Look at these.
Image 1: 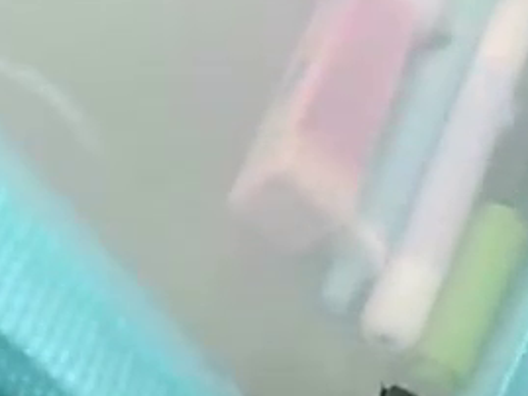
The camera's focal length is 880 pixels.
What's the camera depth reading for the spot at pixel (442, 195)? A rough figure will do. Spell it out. Eighteen centimetres.
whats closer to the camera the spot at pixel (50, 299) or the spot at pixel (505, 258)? The spot at pixel (50, 299).
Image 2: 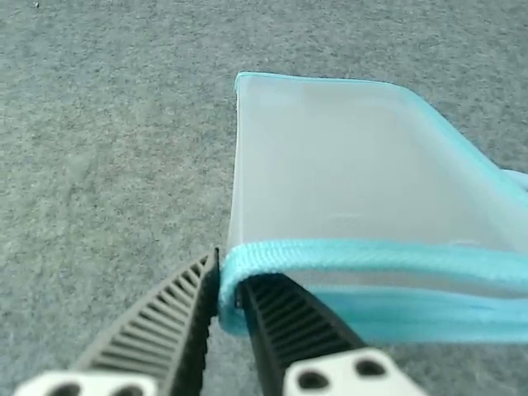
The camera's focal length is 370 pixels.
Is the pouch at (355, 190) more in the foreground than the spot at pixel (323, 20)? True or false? True.
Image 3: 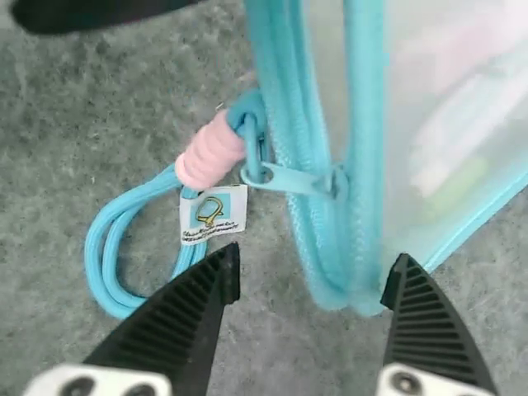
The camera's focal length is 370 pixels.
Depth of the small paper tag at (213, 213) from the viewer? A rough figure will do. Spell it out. Eighteen centimetres.
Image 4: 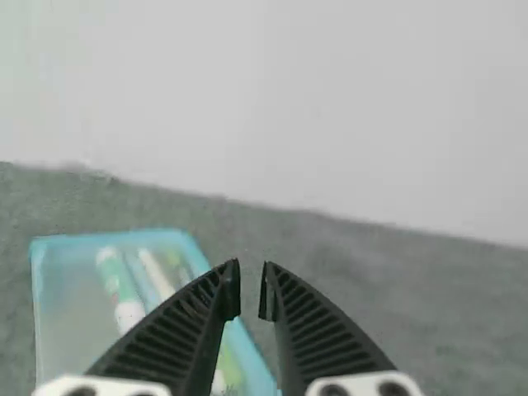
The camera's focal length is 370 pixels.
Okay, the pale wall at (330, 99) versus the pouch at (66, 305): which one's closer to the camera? The pouch.
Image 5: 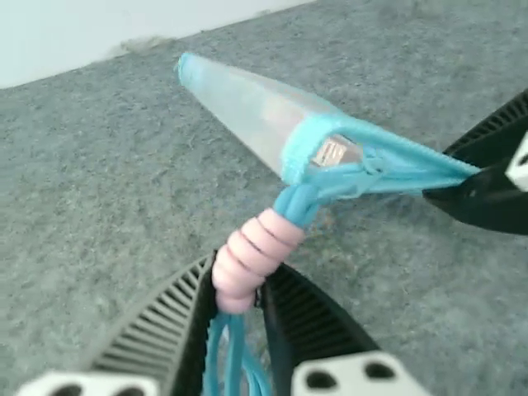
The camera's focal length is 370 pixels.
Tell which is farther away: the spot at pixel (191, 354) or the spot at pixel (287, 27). The spot at pixel (287, 27).
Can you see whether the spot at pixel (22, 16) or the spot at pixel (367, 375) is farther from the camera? The spot at pixel (22, 16).
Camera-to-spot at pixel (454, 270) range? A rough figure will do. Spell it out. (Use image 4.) Thirty-eight centimetres.
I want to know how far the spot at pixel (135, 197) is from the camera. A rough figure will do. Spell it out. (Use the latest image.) Twenty-eight centimetres.
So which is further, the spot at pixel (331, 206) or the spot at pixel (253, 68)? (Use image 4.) The spot at pixel (331, 206).
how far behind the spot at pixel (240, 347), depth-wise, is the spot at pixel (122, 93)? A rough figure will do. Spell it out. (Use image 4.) Sixteen centimetres.
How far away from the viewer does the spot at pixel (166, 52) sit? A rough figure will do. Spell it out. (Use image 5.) Forty-one centimetres.
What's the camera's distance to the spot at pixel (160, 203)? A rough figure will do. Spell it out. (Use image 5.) Twenty-seven centimetres.
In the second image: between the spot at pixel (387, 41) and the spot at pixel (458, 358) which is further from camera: The spot at pixel (387, 41).
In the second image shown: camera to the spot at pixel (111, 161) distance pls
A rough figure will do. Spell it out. Twenty-six centimetres.
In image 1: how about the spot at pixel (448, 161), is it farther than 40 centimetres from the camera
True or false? False.
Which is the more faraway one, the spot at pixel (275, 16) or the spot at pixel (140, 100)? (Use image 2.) The spot at pixel (275, 16).
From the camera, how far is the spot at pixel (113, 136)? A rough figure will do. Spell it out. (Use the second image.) Twenty-seven centimetres.
